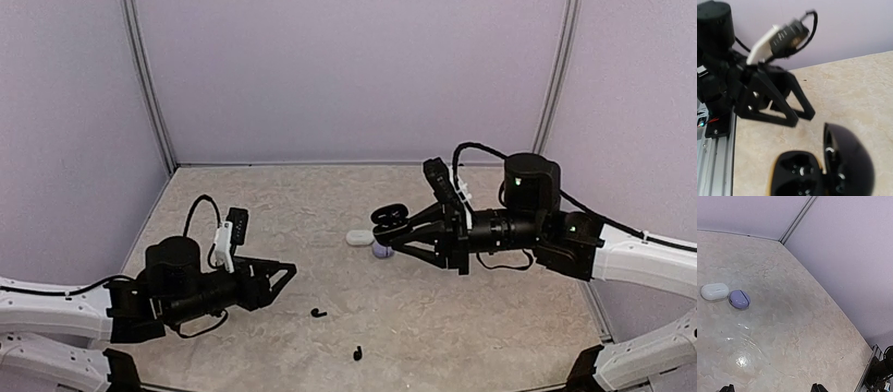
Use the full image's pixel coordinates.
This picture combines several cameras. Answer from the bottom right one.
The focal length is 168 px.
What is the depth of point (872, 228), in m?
0.582
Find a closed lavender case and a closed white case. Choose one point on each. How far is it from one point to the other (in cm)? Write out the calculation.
Closed lavender case: at (739, 298), depth ≈ 37.0 cm
Closed white case: at (714, 291), depth ≈ 34.2 cm
Difference across the image ≈ 5.1 cm
Depth difference = 37.0 − 34.2 = 2.8 cm
Straight-line distance = √(difference across the image² + depth difference²) = √(5.1² + 2.8²) = 5.8 cm
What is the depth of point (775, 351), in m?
0.351
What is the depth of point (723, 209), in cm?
54.2
